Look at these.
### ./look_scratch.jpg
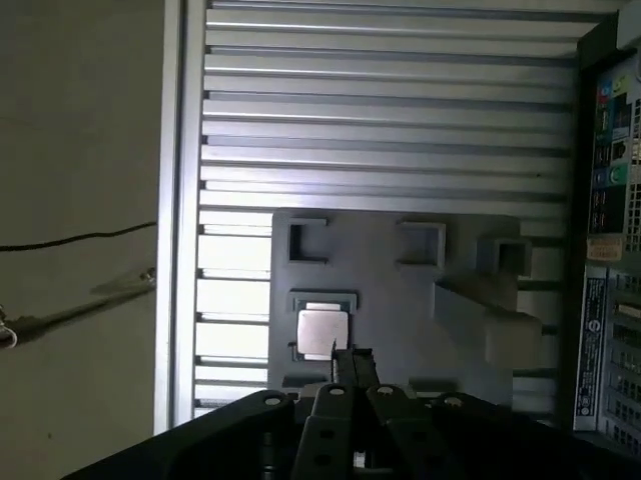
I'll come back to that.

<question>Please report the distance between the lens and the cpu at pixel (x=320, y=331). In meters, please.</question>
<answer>Around 0.334 m</answer>
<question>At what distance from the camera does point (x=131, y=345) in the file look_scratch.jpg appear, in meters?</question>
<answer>Around 1.195 m</answer>
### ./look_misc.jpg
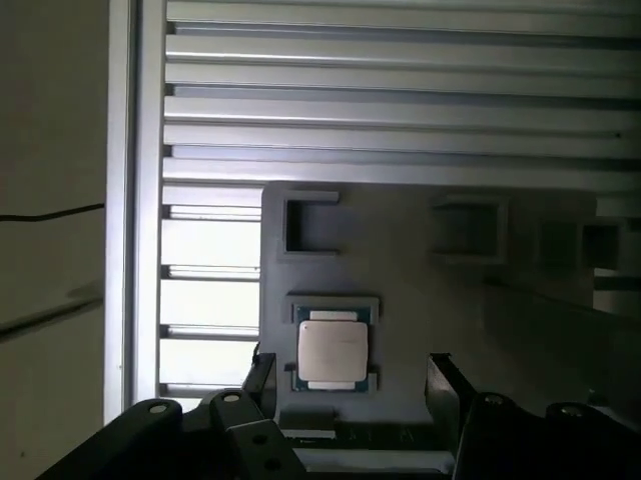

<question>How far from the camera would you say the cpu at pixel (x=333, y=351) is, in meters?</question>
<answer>Around 0.241 m</answer>
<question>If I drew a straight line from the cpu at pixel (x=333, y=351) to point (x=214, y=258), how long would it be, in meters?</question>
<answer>Around 0.098 m</answer>
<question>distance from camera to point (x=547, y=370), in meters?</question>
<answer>Around 0.259 m</answer>
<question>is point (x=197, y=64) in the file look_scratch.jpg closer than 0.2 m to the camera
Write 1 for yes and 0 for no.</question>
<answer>0</answer>
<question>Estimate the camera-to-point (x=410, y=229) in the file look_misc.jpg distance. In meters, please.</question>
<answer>Around 0.255 m</answer>
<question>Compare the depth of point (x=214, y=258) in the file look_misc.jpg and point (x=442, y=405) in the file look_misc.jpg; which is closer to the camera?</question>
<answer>Point (x=442, y=405) in the file look_misc.jpg</answer>
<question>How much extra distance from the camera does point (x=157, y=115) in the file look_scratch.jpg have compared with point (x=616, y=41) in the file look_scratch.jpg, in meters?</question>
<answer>Around 0.886 m</answer>
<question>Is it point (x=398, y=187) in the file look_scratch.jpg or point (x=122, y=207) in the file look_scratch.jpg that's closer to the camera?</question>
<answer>Point (x=398, y=187) in the file look_scratch.jpg</answer>
